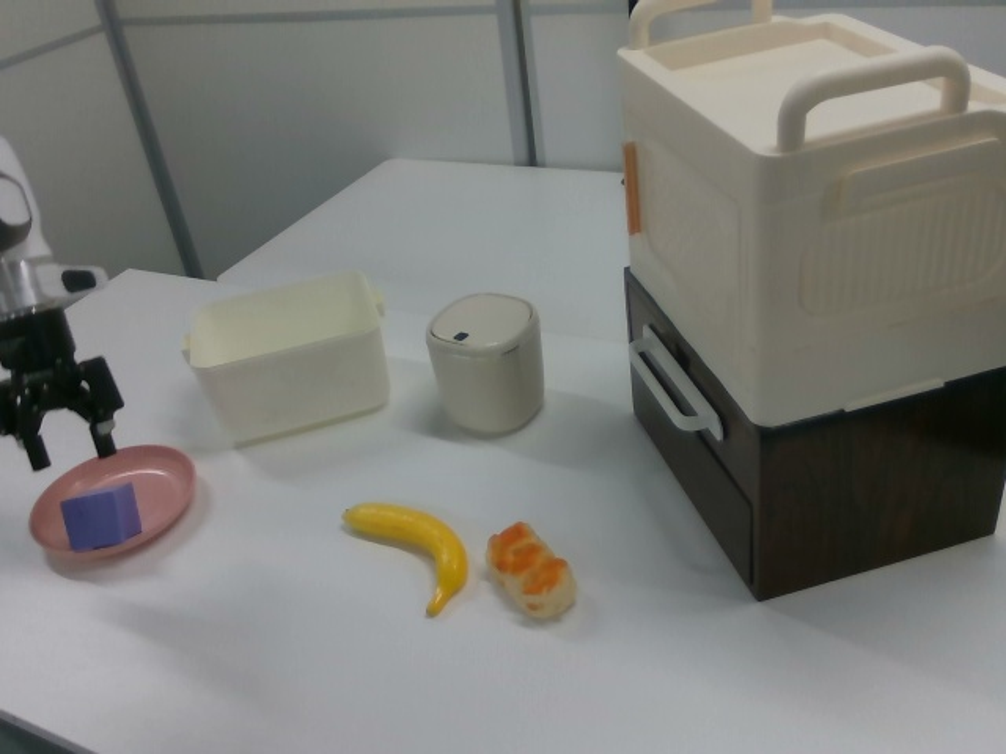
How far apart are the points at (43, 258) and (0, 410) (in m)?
0.179
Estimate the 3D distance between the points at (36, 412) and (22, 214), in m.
0.226
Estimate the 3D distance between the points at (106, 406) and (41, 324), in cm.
10.6
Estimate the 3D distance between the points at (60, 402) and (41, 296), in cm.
11.2
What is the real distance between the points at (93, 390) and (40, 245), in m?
0.160
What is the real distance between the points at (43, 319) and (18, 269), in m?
0.056
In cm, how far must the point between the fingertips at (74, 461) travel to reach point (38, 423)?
6.2
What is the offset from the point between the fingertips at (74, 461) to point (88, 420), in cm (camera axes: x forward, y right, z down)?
-3.4, 3.0, -4.6
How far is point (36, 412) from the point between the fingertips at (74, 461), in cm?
6.7
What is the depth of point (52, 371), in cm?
100.0
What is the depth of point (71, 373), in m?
0.997
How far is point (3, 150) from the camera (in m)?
0.969
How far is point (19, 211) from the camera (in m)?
0.926
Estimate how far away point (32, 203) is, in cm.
99.0
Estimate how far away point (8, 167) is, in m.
0.967
